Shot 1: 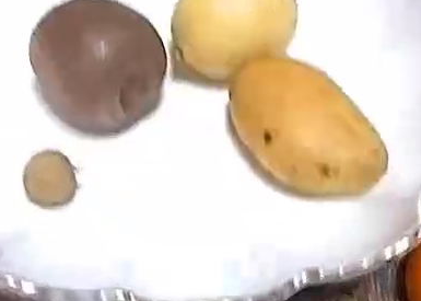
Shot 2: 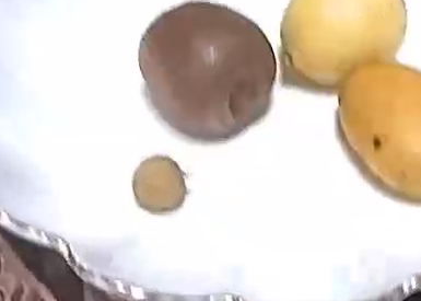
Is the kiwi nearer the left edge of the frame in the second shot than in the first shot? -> No
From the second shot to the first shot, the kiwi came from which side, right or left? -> Right
